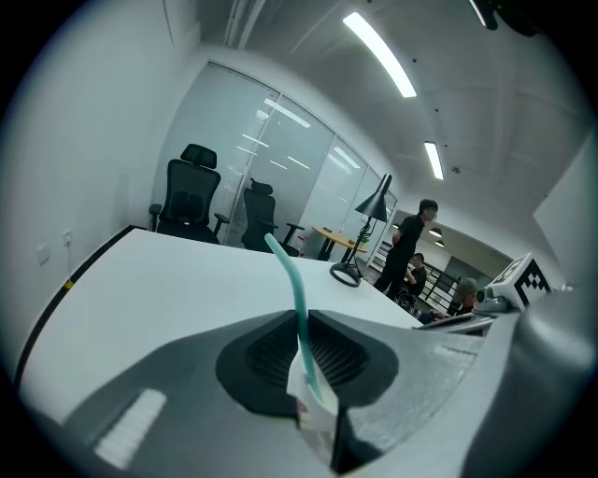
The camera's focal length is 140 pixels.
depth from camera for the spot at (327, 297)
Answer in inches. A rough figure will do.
15 inches.
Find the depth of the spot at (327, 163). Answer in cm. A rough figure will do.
204 centimetres.
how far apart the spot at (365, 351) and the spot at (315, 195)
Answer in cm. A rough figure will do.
226 centimetres.
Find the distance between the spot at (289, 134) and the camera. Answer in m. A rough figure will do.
1.61 metres.
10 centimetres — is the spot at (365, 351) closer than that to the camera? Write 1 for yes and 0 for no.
1
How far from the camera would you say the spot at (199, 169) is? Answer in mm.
1031 millimetres.
